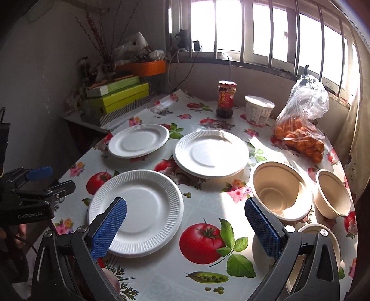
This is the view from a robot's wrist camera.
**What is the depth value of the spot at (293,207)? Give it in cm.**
The depth of the spot at (293,207) is 19.4 centimeters.

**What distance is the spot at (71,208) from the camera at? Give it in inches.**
The range from the camera to the spot at (71,208) is 8.4 inches.

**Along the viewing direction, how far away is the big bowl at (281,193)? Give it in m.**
The camera sees the big bowl at (281,193) at a depth of 0.230 meters.

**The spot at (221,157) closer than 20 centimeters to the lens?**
No.

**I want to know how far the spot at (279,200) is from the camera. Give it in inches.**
The camera is separated from the spot at (279,200) by 8.7 inches.

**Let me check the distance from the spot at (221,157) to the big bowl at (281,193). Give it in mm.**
As the crow flies, the spot at (221,157) to the big bowl at (281,193) is 158 millimeters.

